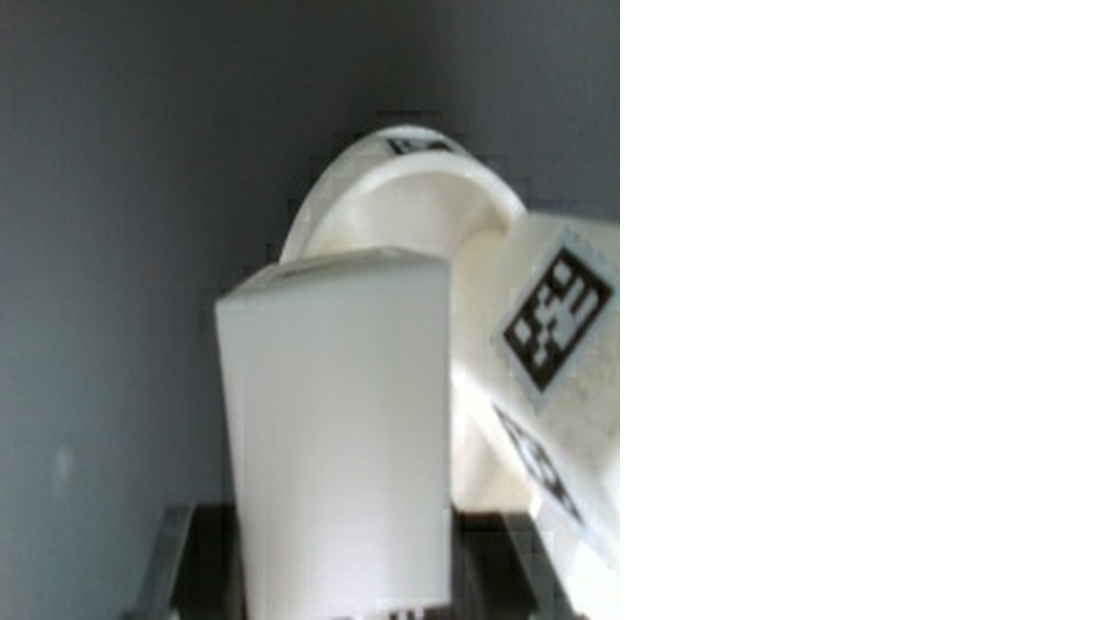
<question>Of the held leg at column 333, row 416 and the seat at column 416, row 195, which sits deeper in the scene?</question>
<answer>seat</answer>
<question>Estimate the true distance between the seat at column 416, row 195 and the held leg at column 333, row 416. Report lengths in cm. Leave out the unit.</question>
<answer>8.6</answer>
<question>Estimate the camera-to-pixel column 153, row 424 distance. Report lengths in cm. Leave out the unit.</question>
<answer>18.0</answer>
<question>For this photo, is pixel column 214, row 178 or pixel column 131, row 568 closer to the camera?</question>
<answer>pixel column 214, row 178</answer>
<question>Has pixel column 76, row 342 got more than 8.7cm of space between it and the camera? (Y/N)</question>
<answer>Y</answer>
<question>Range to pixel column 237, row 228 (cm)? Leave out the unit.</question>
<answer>16.5</answer>
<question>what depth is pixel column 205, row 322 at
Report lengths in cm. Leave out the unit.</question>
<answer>17.2</answer>
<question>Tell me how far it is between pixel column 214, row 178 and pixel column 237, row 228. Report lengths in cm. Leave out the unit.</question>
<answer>1.3</answer>
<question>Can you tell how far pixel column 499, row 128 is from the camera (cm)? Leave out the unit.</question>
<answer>16.2</answer>
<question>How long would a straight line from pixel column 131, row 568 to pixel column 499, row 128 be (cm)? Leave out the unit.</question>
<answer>18.4</answer>
